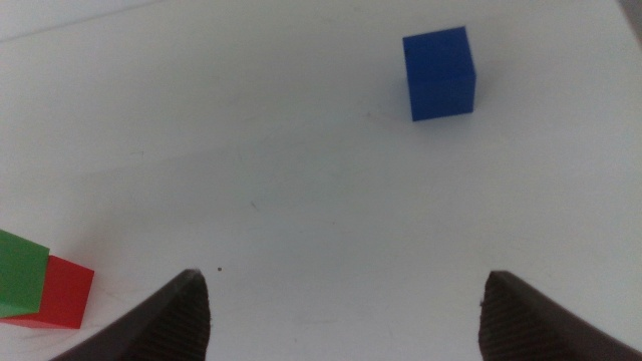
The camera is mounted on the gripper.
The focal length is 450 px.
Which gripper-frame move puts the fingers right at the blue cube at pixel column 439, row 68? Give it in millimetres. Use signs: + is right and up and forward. (+86, +28, +269)
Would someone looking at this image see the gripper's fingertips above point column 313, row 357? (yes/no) Yes.
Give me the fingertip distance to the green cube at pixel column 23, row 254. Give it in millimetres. 311
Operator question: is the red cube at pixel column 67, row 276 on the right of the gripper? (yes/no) No.
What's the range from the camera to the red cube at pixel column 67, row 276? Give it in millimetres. 377
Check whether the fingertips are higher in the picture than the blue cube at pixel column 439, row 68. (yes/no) No.
